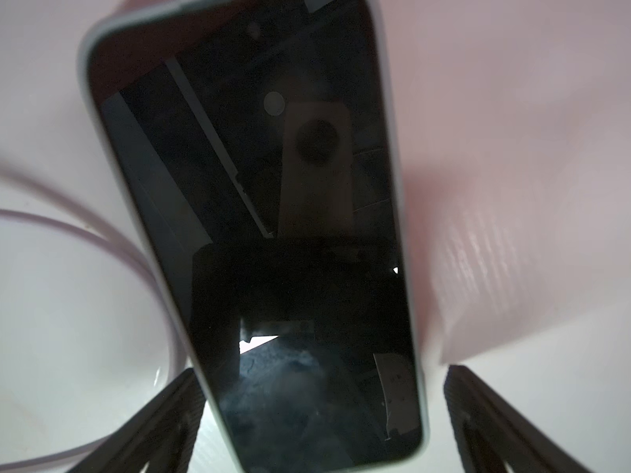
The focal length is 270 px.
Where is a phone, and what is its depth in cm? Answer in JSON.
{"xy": [236, 94], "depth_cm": 6.8}
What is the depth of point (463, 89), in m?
0.07
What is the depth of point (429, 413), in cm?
10.7
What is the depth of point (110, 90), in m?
0.07
